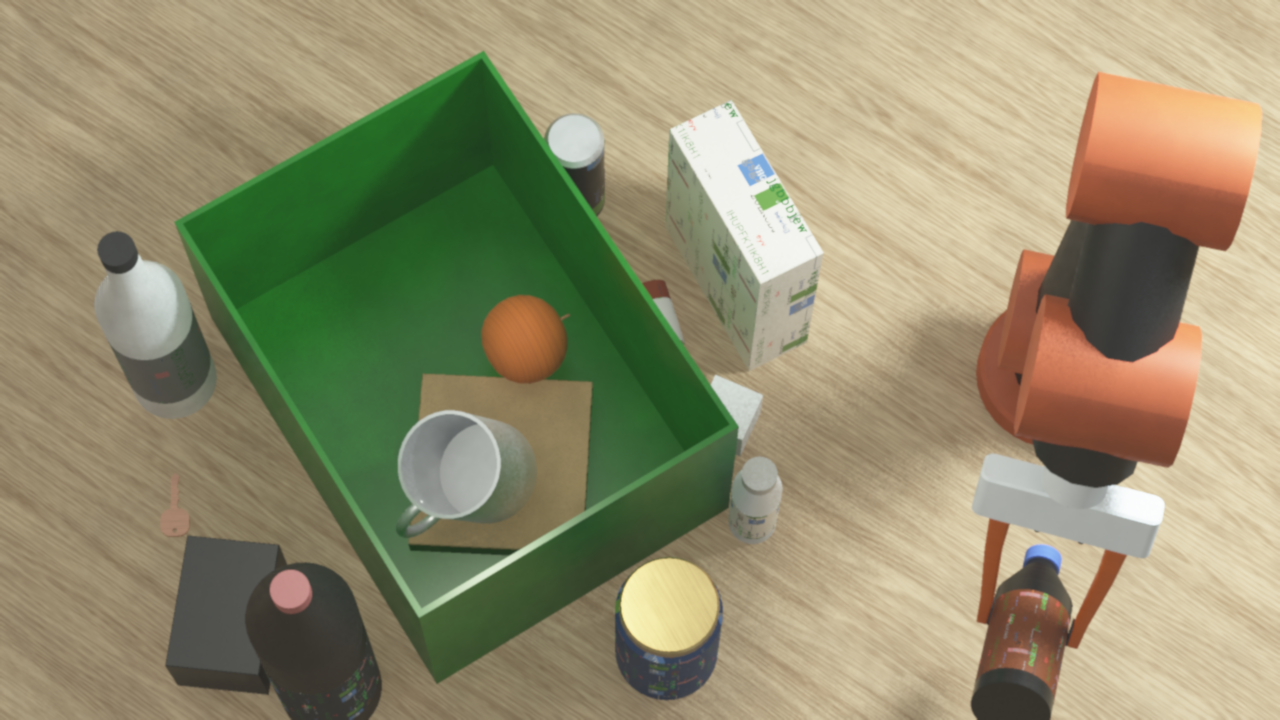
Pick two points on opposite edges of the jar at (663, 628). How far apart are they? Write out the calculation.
Actual size ~ 8.7 cm
Opposite edges: (615, 628), (720, 628)
Size in pixels = 720 - 615 = 105 px
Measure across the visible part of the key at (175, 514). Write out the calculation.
Actual size ~ 5.6 cm
Opposite edges: (175, 474), (175, 536)
Size in pixels = 536 - 474 = 62 px
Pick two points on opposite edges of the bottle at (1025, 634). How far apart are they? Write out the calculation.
Actual size ~ 6.0 cm
Opposite edges: (988, 627), (1065, 643)
Size in pixels = sqrt((1065 - 988)**2 + (643 - 627)**2) = 79 px
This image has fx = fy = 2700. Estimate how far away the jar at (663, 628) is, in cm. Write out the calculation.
Distance = focal length * actual size / size in pixels = 2700 * 8.7 / 105 = 223.7 cm
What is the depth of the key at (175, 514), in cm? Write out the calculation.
Distance = focal length * actual size / size in pixels = 2700 * 5.6 / 62 = 243.9 cm
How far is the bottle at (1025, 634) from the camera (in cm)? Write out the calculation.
Distance = focal length * actual size / size in pixels = 2700 * 6.0 / 79 = 205.1 cm
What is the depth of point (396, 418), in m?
2.414
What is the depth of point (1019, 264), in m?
2.315
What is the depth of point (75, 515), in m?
2.383
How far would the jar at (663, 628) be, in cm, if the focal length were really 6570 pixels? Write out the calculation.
Distance = focal length * actual size / size in pixels = 6570 * 8.7 / 105 = 544.4 cm
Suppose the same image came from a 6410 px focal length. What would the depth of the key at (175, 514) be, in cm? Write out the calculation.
Distance = focal length * actual size / size in pixels = 6410 * 5.6 / 62 = 579.0 cm
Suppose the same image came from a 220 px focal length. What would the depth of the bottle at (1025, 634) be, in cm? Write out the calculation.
Distance = focal length * actual size / size in pixels = 220 * 6.0 / 79 = 16.7 cm
